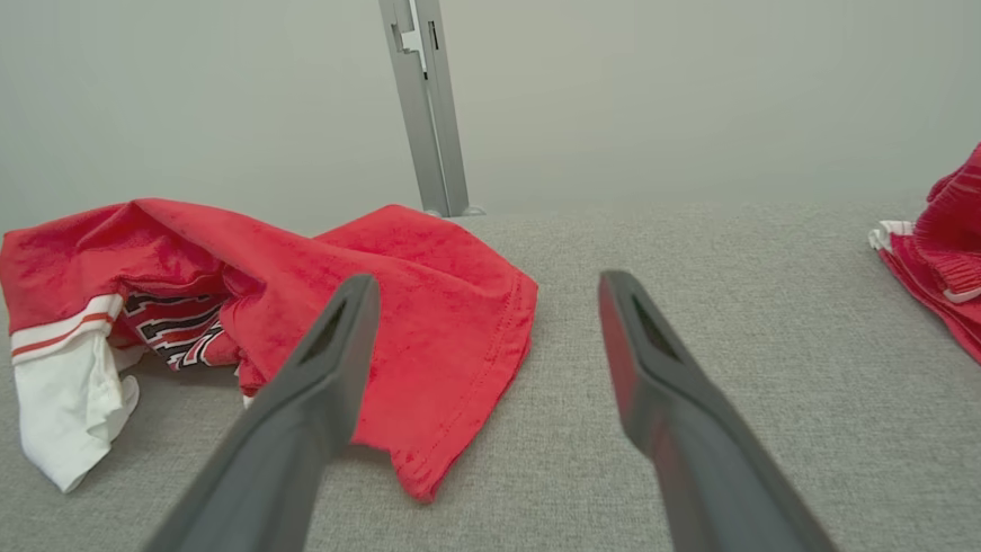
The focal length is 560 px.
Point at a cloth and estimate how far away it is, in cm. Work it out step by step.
Location: (160, 276)
Edge pixels: (10, 342), (524, 356)
Size in pixels = √((524 − 10)² + (356 − 342)²) = 514 px
Physical size ≈ 27.8 cm
Distance = focal length × physical size / size in pixels = 560 × 27.8 / 514 = 30.3 cm
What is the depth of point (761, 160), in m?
0.720
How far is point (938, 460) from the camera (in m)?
0.214
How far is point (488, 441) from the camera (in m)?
0.254
